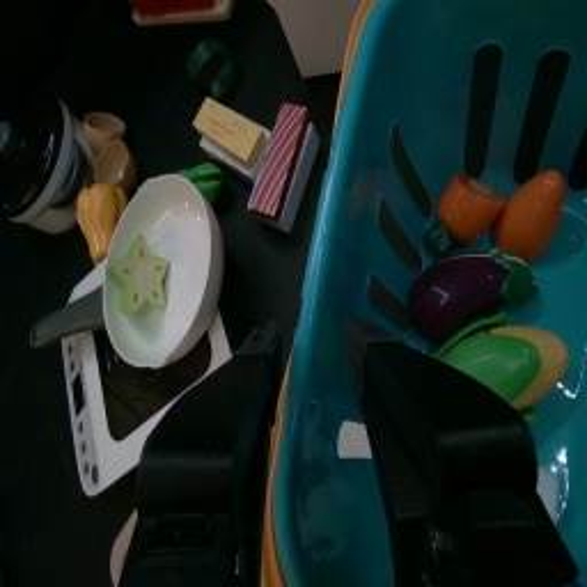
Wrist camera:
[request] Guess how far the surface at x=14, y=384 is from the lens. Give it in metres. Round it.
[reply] 0.43 m
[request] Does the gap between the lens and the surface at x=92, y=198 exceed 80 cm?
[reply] No
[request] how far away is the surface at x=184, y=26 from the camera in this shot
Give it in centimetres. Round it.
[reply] 46 cm
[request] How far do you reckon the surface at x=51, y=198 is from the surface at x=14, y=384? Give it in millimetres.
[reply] 178 mm
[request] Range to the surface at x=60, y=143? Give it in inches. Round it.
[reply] 15 in
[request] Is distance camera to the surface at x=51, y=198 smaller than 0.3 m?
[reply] No
